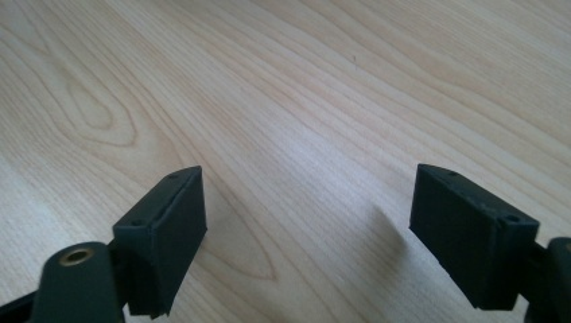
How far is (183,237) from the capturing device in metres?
0.076

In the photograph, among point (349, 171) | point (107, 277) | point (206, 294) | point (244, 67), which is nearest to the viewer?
point (107, 277)

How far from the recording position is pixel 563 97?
0.143 metres

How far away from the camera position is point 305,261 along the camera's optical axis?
101 mm

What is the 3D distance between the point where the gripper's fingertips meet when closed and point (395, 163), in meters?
0.039

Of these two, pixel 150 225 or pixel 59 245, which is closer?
pixel 150 225

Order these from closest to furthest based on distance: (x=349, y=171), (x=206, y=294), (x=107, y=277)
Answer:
1. (x=107, y=277)
2. (x=206, y=294)
3. (x=349, y=171)

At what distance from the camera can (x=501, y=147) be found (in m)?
0.128

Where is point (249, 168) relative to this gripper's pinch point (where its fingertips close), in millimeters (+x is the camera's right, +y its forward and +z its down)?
(-23, 3, -6)

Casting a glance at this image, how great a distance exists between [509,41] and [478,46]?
0.020 m

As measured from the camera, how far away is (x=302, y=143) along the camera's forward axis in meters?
0.122

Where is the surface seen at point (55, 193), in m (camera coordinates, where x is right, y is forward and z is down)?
(-0.083, 0.105, 0.011)

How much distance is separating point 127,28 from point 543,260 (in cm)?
17.8

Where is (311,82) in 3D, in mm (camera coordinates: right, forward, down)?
(13, 136, -37)

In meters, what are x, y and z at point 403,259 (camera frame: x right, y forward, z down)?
(0.042, 0.104, 0.034)

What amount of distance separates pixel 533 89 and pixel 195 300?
0.590ft

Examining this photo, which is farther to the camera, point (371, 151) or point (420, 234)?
point (371, 151)

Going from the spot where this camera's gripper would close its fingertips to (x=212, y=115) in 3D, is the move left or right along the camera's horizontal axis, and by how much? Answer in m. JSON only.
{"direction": "left", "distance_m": 0.040}

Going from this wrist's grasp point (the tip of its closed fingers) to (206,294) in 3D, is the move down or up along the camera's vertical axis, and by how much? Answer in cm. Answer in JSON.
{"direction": "down", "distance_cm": 3.5}

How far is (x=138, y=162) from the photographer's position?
0.113 meters

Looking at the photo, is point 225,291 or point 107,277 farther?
point 225,291

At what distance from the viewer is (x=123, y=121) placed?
0.120 m

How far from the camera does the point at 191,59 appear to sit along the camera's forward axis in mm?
138

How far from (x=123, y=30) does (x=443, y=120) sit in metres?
0.159

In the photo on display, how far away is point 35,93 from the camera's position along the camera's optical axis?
124 mm

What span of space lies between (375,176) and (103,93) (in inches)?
4.76

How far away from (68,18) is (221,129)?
0.102m
